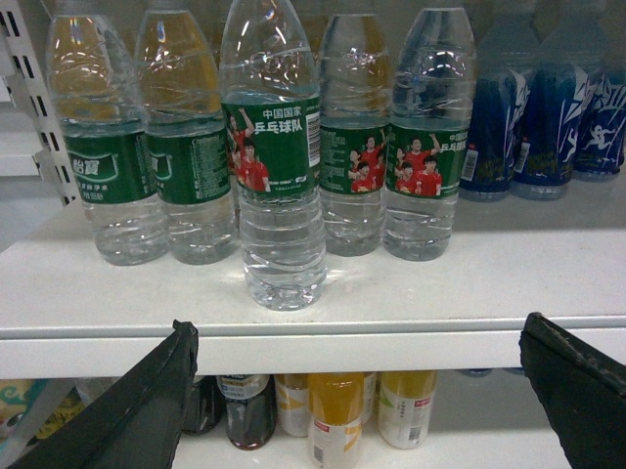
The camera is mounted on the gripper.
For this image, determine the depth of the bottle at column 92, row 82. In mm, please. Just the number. 276
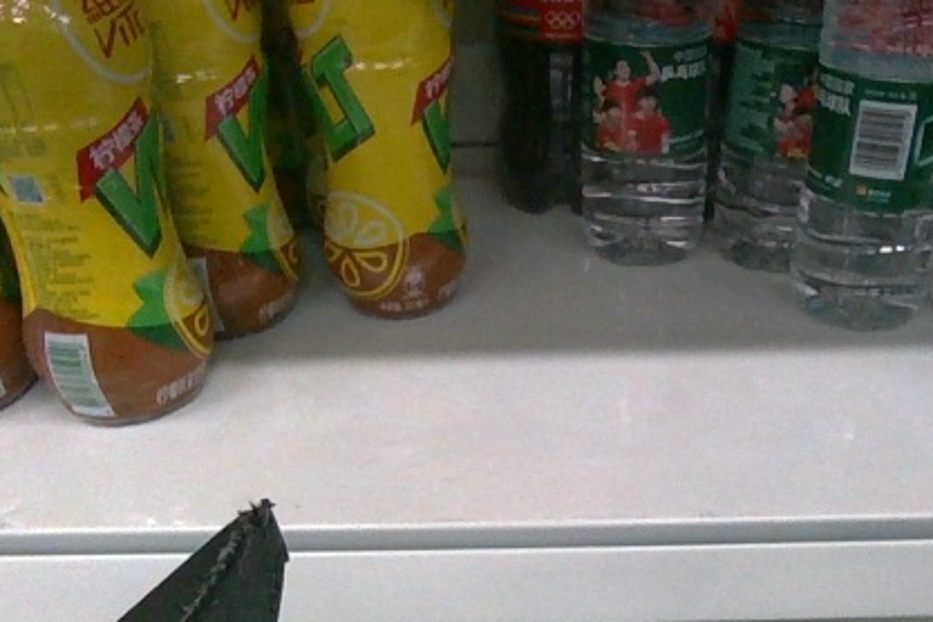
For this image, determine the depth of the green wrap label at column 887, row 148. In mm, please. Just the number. 370
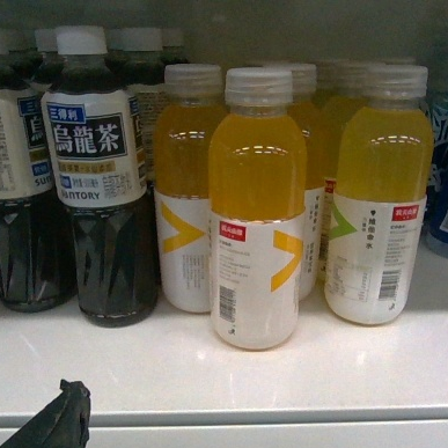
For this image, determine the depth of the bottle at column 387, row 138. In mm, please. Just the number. 300
